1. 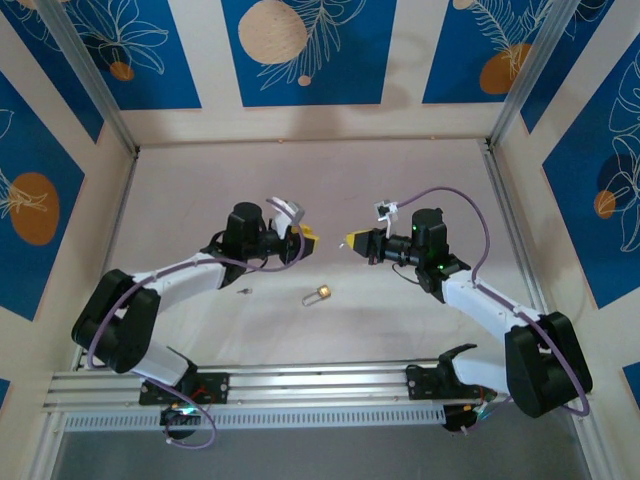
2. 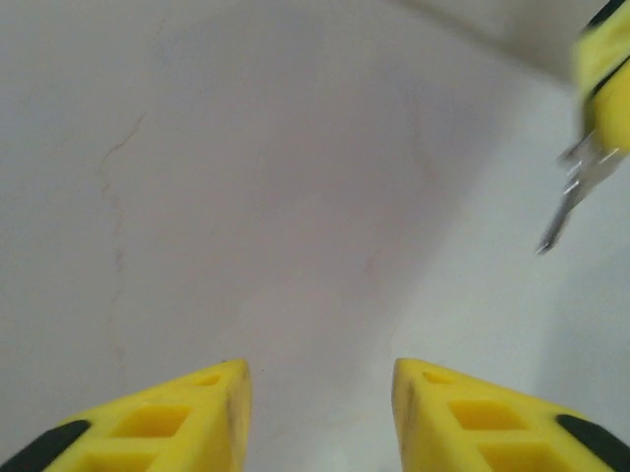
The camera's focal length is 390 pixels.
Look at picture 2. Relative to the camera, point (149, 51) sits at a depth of 365mm.
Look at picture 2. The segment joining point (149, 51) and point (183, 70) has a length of 41mm.
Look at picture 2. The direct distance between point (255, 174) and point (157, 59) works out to 166mm.
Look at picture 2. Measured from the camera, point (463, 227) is 314mm away.
